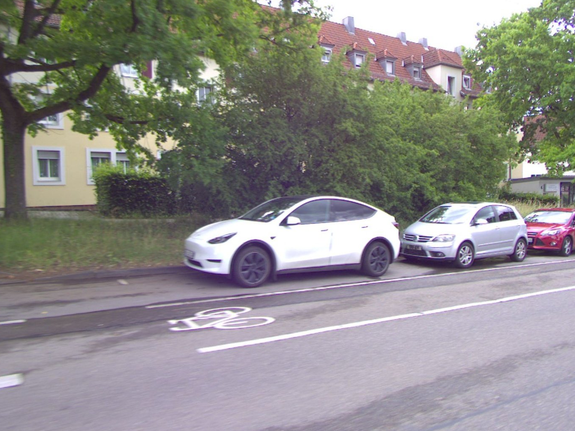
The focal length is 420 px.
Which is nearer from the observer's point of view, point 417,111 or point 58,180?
point 417,111

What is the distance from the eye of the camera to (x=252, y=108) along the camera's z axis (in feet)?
39.3

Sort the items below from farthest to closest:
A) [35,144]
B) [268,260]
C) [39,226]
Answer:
[35,144]
[39,226]
[268,260]

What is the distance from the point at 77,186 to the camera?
71.4 feet

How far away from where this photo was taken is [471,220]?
10644mm

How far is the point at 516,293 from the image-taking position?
23.6 ft

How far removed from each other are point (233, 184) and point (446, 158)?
8312 mm

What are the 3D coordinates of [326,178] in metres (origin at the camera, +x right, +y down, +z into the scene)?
(1.21, -1.11, 12.97)

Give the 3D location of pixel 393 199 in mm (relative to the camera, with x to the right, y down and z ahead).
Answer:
(3616, -539, 14251)

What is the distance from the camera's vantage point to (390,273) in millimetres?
8948

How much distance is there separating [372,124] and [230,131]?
512 cm

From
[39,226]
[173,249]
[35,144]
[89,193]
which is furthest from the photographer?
[89,193]

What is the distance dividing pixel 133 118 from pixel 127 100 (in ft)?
6.76

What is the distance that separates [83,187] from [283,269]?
59.3 ft

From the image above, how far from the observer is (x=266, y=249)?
24.3 feet

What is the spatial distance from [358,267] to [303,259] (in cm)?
143

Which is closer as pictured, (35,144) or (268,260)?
(268,260)

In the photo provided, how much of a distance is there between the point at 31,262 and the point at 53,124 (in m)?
15.9

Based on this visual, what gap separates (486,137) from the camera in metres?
15.9

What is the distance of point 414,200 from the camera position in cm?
1561

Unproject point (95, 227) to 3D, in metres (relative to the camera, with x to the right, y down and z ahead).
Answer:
(-5.46, 0.32, 11.67)

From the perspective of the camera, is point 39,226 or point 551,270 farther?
point 39,226

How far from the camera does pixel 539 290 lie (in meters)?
7.56
